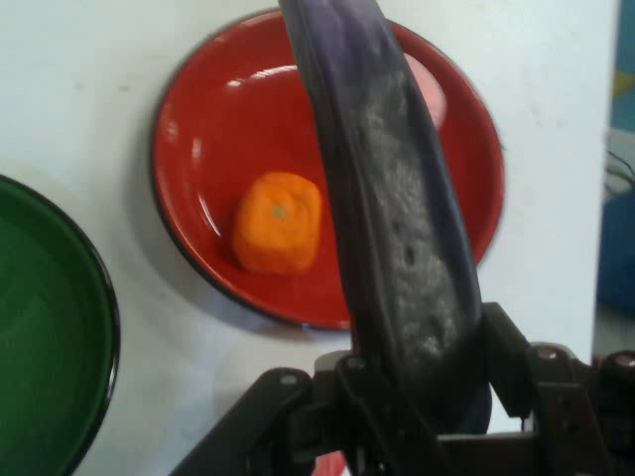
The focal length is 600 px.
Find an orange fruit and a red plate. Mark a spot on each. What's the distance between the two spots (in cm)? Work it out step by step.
Orange fruit: at (279, 222), depth: about 36.1 cm
Red plate: at (199, 160), depth: about 40.9 cm
Offset across the image: about 7.2 cm
Depth offset = 40.9 - 36.1 = 4.8 cm
Distance = sqrt(offset across the image^2 + depth offset^2) = sqrt(7.2^2 + 4.8^2) = 8.7 cm
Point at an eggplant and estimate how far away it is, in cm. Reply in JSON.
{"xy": [398, 228], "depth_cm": 16.5}
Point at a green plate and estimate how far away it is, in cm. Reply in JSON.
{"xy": [41, 326], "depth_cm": 36.0}
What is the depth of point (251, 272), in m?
0.390
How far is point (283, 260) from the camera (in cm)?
37.0
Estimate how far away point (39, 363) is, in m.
0.354
